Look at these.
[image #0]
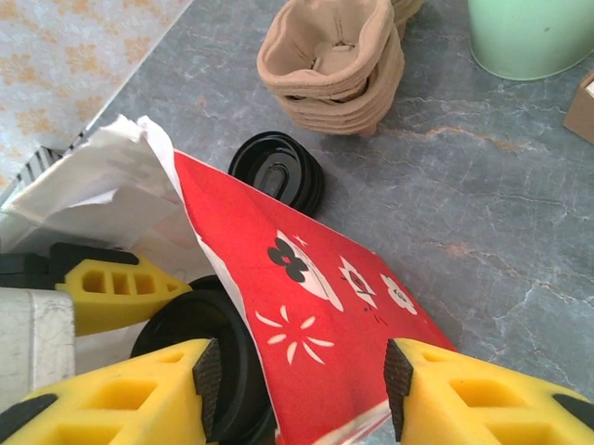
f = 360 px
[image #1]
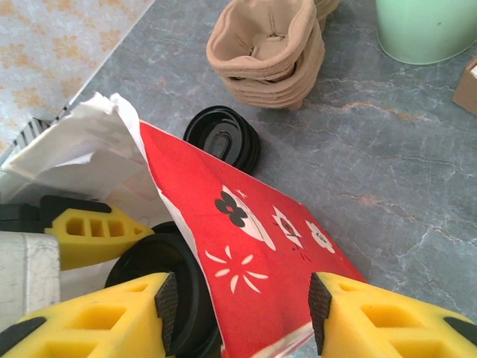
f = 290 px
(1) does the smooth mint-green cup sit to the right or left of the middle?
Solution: right
